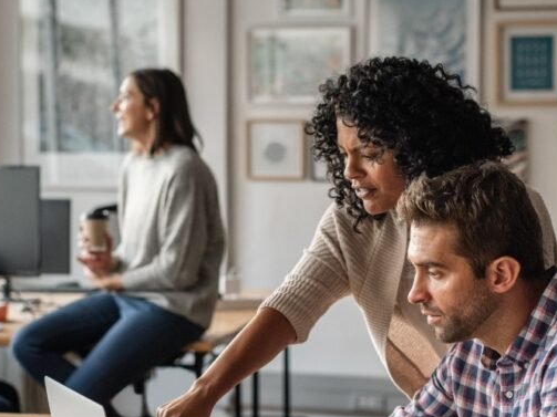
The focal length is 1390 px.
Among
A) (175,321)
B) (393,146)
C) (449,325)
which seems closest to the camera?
(449,325)

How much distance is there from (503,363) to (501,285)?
115 millimetres

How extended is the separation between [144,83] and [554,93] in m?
2.39

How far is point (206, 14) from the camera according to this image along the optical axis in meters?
6.61

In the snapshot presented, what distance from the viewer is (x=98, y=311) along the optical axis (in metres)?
4.72

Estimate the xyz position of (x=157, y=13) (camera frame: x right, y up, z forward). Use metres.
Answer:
(-0.58, 0.93, 6.66)

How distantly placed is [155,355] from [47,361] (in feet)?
1.25

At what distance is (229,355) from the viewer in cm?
256

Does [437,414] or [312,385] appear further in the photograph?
[312,385]

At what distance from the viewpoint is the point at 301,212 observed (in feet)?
21.7

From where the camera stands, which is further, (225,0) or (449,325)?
(225,0)

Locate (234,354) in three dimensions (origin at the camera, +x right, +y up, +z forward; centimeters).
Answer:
(-8, -27, 256)

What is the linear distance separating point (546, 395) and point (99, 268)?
2992 mm

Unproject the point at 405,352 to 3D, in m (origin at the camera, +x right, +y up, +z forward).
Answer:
(0.25, -0.28, 2.70)

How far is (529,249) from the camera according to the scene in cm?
198

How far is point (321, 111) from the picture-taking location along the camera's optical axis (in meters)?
2.69

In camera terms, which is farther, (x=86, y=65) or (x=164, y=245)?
(x=86, y=65)

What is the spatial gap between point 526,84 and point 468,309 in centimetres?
458

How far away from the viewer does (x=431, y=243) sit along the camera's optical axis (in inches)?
77.6

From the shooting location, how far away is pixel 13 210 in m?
4.94

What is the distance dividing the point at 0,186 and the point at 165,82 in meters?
0.74

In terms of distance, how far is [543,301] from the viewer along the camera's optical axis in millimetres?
1976

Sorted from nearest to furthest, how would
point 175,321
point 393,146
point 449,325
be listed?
point 449,325
point 393,146
point 175,321
